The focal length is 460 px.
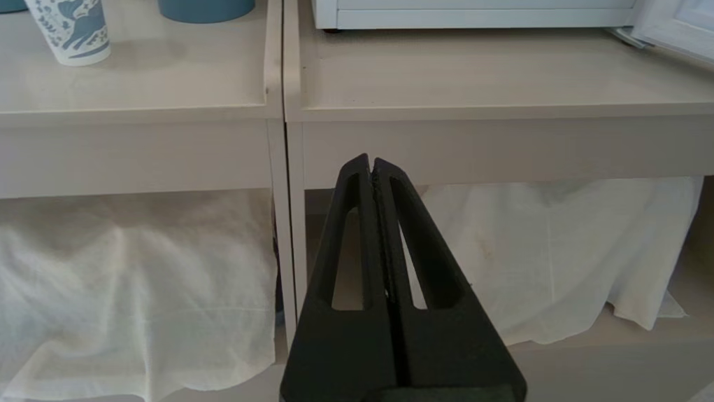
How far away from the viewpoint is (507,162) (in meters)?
0.478

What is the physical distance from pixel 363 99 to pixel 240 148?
124 mm

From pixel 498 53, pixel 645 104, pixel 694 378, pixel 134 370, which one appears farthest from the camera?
pixel 694 378

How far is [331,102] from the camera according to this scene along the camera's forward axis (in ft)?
1.343

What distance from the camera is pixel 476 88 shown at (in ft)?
1.454

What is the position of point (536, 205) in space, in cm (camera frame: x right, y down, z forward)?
(25.9, 0.6, 68.0)

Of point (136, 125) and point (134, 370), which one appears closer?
point (136, 125)

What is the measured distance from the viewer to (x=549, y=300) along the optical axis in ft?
2.519

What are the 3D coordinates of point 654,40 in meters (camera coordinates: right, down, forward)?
(0.311, -0.168, 0.491)

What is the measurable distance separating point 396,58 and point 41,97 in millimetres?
337

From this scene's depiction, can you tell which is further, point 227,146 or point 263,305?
point 263,305

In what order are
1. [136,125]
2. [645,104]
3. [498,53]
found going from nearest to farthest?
[136,125]
[645,104]
[498,53]

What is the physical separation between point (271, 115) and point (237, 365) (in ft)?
1.574

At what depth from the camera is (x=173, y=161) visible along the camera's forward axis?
429 millimetres

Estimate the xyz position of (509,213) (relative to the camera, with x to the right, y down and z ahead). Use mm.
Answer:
(222, 17, 683)

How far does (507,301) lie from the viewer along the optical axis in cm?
76.8

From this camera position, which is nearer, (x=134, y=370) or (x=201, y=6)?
(x=201, y=6)

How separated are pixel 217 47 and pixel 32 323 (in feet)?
1.833

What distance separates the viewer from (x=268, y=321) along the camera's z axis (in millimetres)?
737

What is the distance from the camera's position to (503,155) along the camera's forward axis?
47.0cm

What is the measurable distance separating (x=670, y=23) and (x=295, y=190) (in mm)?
417

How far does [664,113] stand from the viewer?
45.5 cm

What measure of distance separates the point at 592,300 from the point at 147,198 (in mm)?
739
